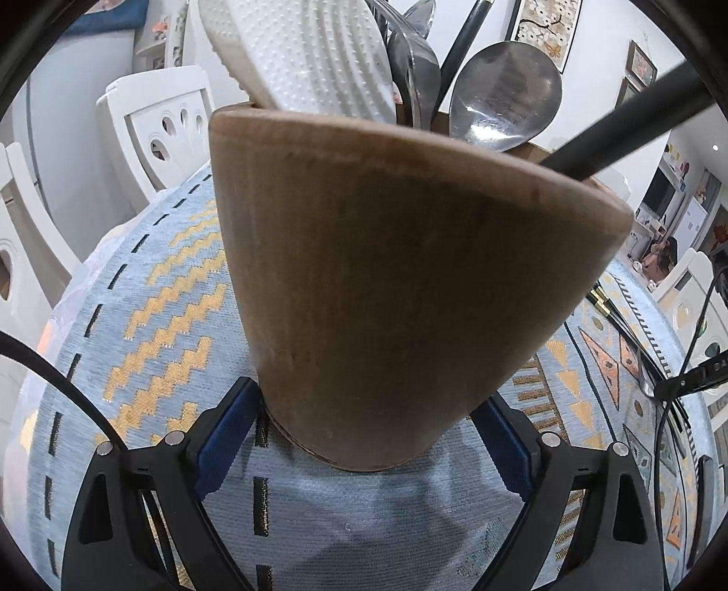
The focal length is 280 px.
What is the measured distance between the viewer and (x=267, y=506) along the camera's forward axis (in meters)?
0.09

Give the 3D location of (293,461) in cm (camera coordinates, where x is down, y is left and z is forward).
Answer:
(6.5, 2.8, 10.2)

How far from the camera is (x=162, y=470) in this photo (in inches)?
1.97

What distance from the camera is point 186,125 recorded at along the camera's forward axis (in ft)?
1.22

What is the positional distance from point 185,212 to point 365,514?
27.2cm

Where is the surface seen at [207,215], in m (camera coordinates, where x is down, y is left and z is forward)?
(-0.082, 0.139, 0.216)

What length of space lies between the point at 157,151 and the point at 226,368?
1.333ft

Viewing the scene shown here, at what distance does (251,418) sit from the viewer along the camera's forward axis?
103mm

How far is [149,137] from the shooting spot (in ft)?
0.88

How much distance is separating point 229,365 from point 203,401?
24 millimetres

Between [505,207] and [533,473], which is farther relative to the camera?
[533,473]

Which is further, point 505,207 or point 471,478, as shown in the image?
point 471,478

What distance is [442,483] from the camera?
104 millimetres

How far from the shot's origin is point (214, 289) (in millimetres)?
159

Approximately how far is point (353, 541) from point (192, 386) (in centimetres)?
10.2

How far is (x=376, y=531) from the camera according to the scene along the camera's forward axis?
0.281 feet

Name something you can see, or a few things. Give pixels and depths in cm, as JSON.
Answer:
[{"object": "wooden utensil holder", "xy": [410, 290], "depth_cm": 3.8}, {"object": "spoon", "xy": [505, 104], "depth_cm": 6.1}]

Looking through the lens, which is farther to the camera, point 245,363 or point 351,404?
point 245,363
